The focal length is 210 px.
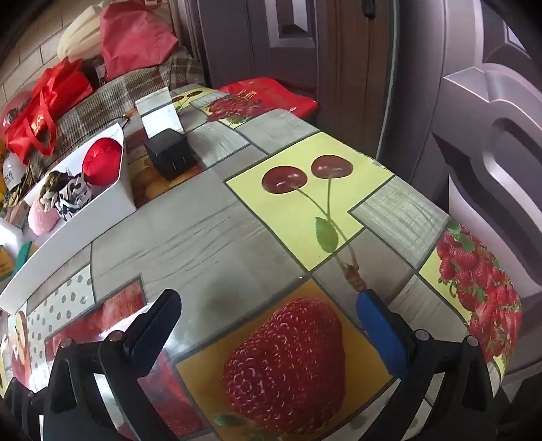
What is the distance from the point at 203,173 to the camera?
212 mm

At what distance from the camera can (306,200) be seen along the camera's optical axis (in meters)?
0.166

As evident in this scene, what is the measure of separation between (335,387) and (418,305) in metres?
0.072

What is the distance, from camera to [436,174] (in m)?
0.326

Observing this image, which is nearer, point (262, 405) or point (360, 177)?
point (262, 405)

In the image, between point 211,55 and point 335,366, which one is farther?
point 211,55

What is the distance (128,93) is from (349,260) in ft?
2.479

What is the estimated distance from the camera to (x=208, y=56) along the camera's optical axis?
20.98 inches

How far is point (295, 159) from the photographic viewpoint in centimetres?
20.1

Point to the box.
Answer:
[83, 230]

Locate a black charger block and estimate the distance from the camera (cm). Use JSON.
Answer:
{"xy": [170, 157], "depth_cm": 19.7}

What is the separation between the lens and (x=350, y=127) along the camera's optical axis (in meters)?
0.328

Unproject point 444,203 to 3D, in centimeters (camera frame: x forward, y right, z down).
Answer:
(33.8, 37.5, -4.2)

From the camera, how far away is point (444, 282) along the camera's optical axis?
10.5 cm

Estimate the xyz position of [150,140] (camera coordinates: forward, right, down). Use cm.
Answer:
(20.9, -14.3, -9.7)

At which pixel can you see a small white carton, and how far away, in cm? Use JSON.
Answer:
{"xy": [160, 111], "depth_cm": 26.4}

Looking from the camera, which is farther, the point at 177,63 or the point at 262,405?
the point at 177,63

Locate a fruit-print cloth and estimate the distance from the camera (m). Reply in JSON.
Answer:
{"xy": [190, 230], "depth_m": 0.162}

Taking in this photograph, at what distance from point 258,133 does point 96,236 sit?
0.220m

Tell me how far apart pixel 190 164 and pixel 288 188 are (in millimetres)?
119

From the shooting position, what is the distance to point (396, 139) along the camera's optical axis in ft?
1.171
